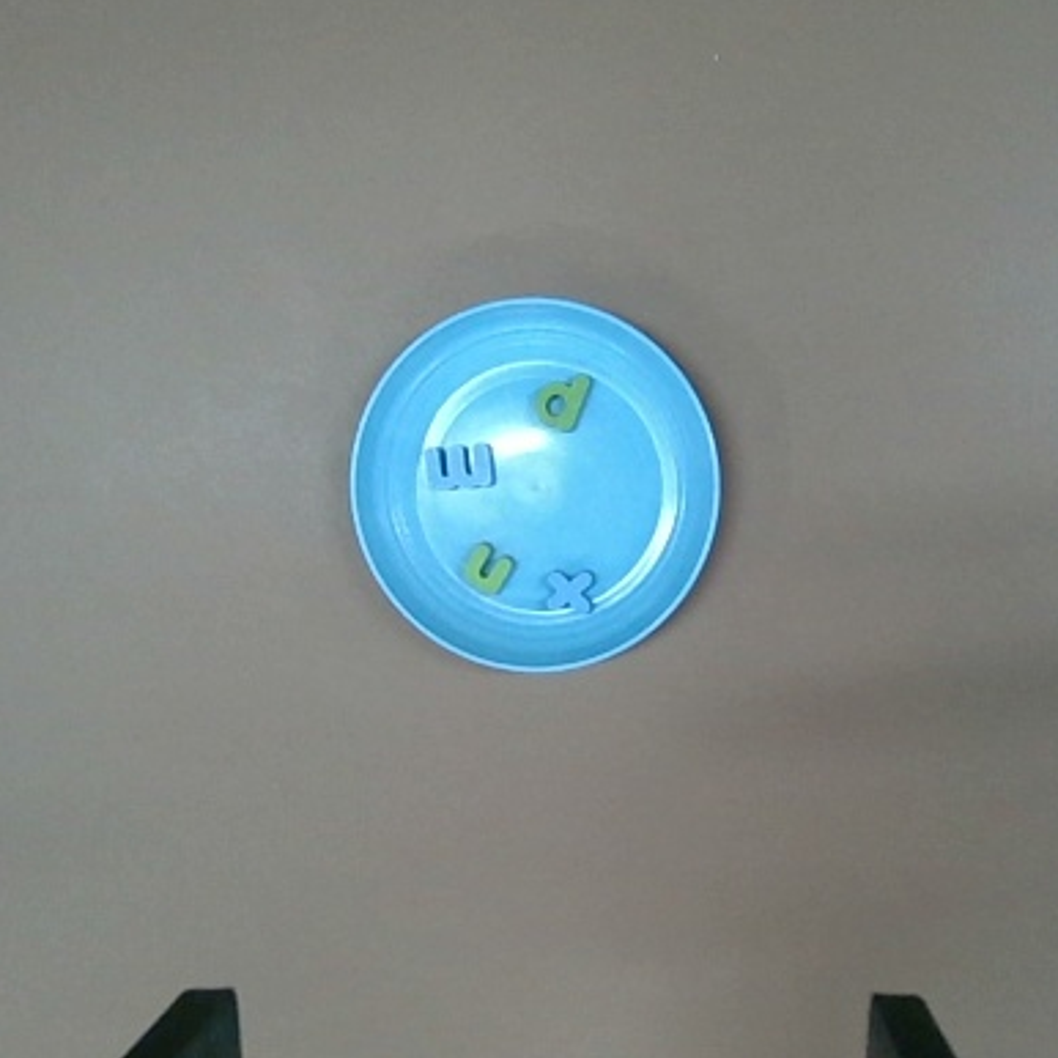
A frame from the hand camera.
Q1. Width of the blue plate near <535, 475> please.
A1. approx. 20 cm

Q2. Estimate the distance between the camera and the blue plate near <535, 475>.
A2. approx. 59 cm

